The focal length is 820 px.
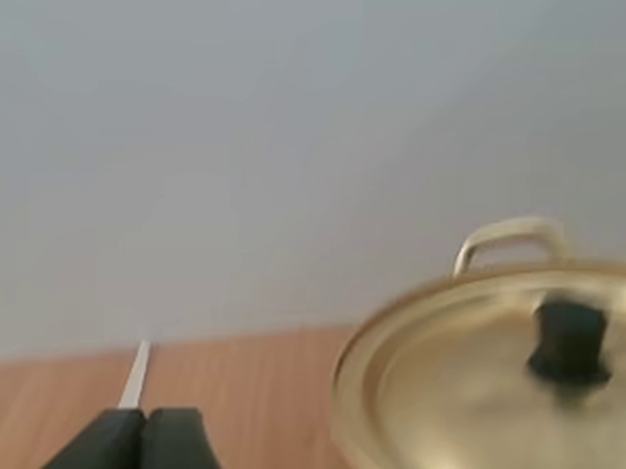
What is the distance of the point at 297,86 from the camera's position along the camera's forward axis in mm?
456

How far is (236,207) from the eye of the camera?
486mm

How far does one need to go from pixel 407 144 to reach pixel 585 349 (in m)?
0.218

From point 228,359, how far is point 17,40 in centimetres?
22.2

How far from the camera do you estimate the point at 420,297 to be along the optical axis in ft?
1.166

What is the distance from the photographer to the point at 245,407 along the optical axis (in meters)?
0.441

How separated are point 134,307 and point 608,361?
0.310m

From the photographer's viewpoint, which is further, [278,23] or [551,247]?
[278,23]

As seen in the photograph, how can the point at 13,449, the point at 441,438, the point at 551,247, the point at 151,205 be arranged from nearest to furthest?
the point at 441,438 → the point at 551,247 → the point at 13,449 → the point at 151,205

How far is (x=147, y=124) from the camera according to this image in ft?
1.523

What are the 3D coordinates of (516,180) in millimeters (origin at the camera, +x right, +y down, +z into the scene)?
(115, -31, 478)

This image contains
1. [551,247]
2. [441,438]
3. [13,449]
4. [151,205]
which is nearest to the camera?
[441,438]

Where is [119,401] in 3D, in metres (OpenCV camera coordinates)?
(-0.113, 0.098, 0.464)

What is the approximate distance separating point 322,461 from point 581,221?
0.706 ft

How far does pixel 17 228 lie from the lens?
19.35 inches

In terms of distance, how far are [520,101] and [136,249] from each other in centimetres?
24.0

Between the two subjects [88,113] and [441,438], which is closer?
[441,438]

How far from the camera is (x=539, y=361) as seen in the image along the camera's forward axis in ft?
0.935

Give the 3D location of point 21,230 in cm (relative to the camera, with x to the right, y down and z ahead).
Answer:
(-18.1, -0.3, 49.2)

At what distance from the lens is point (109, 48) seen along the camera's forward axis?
1.464 feet

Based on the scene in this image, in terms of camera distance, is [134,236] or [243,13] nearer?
[243,13]

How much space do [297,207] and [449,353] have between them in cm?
18.6

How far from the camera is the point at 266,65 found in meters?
0.451
